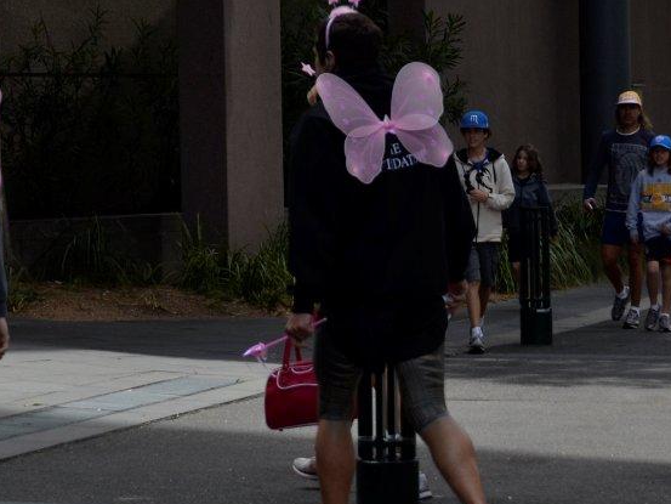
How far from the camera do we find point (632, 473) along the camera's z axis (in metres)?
8.79

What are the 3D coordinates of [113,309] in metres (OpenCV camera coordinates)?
(-1.87, 0.48, 17.00)

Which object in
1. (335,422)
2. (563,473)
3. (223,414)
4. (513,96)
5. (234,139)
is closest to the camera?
(335,422)

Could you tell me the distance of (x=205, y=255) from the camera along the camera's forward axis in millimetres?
18285

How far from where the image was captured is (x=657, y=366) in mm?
13482

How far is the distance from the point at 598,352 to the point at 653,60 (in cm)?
1777

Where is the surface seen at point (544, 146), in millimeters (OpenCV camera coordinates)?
(2868, -1452, 27940)

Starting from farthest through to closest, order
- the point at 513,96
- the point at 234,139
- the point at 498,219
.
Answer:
the point at 513,96, the point at 234,139, the point at 498,219

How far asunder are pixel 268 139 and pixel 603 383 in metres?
7.88

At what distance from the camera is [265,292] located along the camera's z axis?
18.0 meters

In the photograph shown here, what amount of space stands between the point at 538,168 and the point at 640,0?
1605 centimetres

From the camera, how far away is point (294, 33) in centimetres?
2134

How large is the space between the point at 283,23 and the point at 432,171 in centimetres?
1524

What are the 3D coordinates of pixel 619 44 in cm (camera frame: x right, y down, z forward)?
(393, -288, 2817)

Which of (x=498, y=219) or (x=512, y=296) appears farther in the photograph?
(x=512, y=296)

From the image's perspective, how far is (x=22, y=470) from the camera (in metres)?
9.00

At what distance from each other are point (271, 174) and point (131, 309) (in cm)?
314

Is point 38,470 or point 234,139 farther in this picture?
point 234,139

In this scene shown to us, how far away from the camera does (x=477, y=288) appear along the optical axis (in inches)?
561

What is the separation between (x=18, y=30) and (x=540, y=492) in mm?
13675

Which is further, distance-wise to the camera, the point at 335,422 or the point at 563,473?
the point at 563,473

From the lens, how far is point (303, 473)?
843 cm

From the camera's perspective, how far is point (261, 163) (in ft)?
64.3
